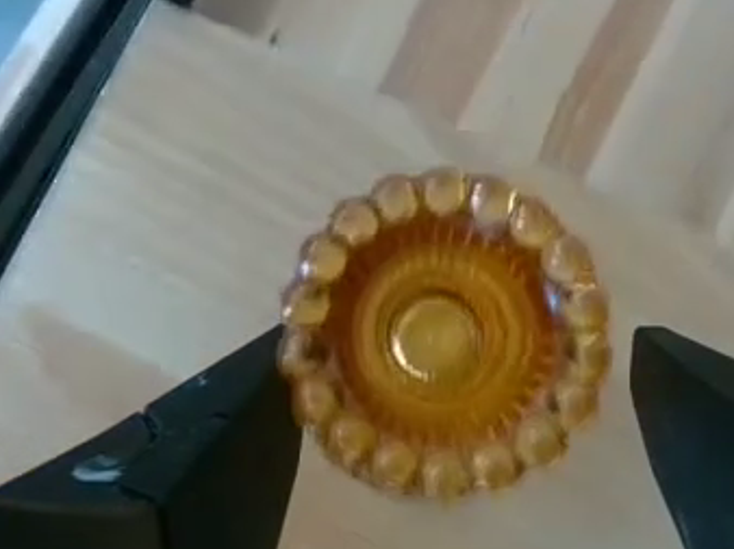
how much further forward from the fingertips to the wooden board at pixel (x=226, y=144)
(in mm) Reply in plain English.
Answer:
Roughly 76mm.
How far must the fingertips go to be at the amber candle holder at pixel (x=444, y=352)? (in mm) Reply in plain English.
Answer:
I estimate 16mm.
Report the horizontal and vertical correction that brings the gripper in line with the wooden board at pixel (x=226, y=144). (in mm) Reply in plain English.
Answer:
Move 55mm to the left and 21mm up.
